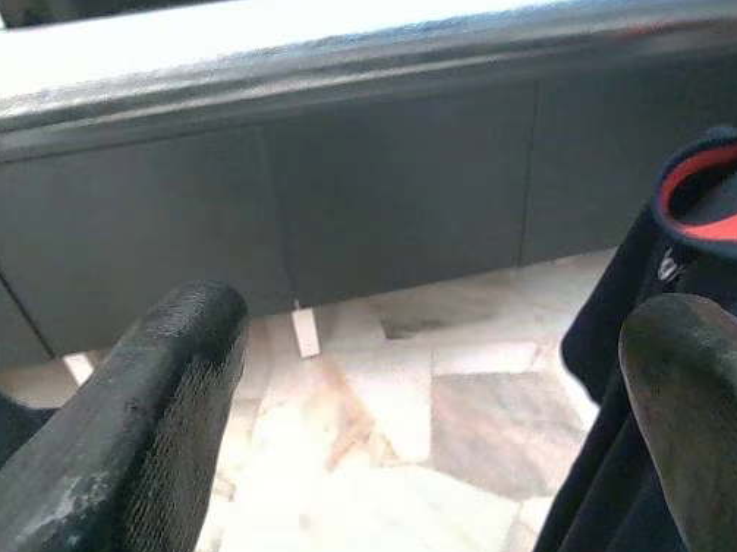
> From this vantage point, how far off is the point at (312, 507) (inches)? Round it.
Roughly 33 in
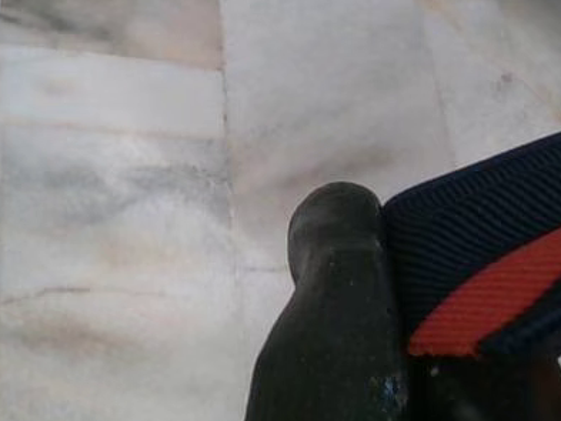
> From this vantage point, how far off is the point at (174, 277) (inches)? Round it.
Roughly 27 in
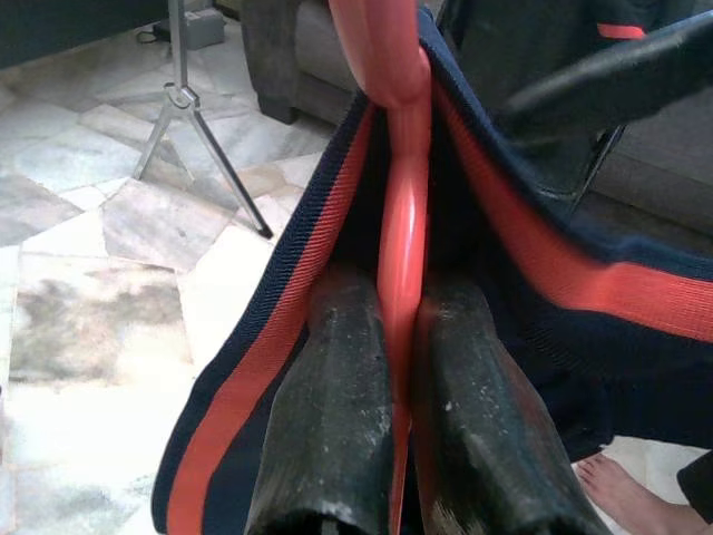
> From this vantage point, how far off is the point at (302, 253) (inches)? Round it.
Roughly 3 in
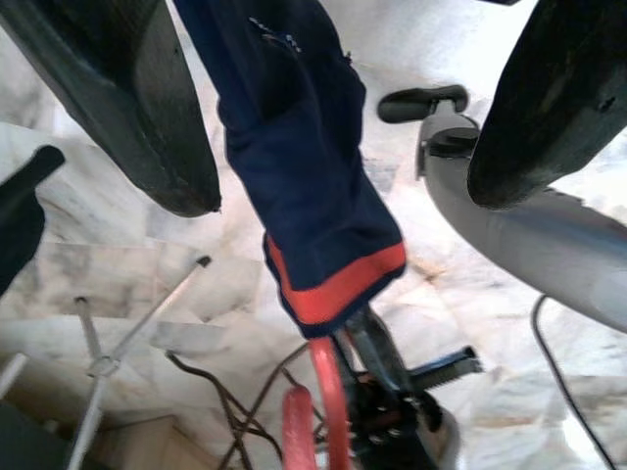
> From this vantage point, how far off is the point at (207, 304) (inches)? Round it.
Roughly 46 in
